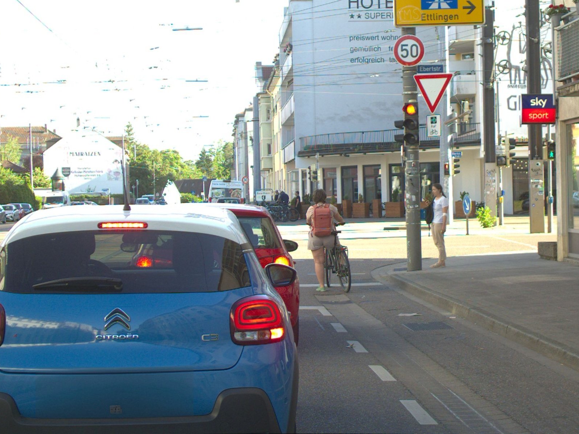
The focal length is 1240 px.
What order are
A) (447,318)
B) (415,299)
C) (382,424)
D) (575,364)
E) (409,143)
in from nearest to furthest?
(382,424), (575,364), (447,318), (415,299), (409,143)

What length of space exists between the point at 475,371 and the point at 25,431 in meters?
6.04

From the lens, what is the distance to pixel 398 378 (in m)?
10.6

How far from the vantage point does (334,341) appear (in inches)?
524

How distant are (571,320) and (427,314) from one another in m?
2.89

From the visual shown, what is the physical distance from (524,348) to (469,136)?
60.4 m

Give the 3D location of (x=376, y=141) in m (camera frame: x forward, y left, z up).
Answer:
(74.03, -5.20, 4.51)

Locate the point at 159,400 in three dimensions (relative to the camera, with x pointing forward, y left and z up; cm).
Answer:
(552, 58, -81)

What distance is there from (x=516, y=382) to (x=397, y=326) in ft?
16.0

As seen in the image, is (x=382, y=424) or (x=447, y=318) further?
(x=447, y=318)

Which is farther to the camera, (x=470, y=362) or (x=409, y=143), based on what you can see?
(x=409, y=143)

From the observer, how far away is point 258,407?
559cm

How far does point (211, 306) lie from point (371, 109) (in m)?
68.8

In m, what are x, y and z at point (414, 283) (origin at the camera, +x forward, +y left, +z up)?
(20.29, -2.04, -1.08)

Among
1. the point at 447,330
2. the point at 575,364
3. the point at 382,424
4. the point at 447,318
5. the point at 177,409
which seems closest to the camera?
the point at 177,409

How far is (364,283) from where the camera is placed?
71.0 feet

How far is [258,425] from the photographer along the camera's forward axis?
5.57 m

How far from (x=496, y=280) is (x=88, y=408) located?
47.5ft

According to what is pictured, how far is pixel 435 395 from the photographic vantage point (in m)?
9.78

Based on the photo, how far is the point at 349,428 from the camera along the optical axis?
327 inches

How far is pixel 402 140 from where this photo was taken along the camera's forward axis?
74225 millimetres

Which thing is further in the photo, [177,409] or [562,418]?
[562,418]

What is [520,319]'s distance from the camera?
13.7 metres
